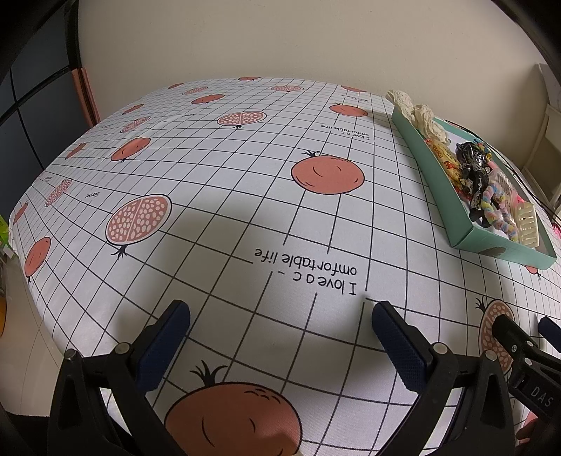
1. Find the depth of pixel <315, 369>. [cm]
9.6
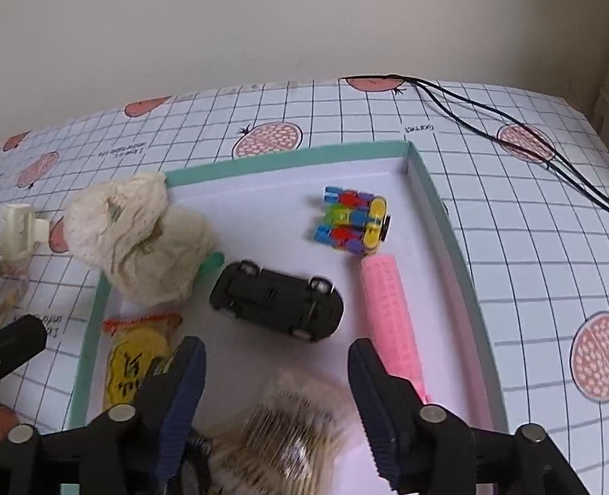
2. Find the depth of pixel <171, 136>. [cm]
35.8
